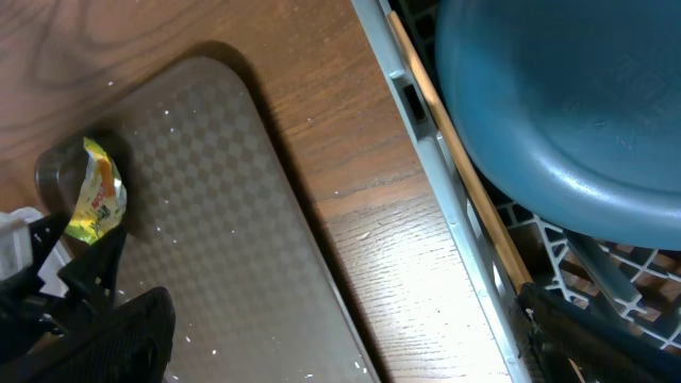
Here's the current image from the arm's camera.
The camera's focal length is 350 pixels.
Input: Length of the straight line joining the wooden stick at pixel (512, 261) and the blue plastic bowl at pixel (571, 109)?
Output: Straight-line distance, the wooden stick at pixel (512, 261) to the blue plastic bowl at pixel (571, 109): 9.4cm.
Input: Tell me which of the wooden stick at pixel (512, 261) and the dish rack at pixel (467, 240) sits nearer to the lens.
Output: Comparing the wooden stick at pixel (512, 261) with the dish rack at pixel (467, 240), the nearer to the camera is the dish rack.
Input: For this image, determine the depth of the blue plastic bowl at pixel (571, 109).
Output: Looking through the camera, the blue plastic bowl at pixel (571, 109) is about 13.3cm away.
